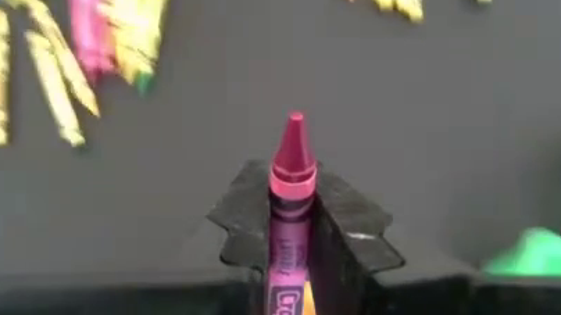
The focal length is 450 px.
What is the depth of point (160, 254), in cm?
26.0
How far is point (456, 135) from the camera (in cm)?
28.7
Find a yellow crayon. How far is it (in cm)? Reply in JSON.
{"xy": [40, 46], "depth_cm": 29.7}
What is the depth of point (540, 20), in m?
0.315
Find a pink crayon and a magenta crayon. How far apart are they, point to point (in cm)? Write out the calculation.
Pink crayon: pixel (92, 35), depth ~ 29.7 cm
Magenta crayon: pixel (293, 169), depth ~ 9.0 cm
Gap across the image ~ 12.6 cm
Depth gap = 29.7 - 9.0 = 20.7 cm
Total distance = sqrt(gap across the image**2 + depth gap**2) = sqrt(12.6**2 + 20.7**2) = 24.2 cm
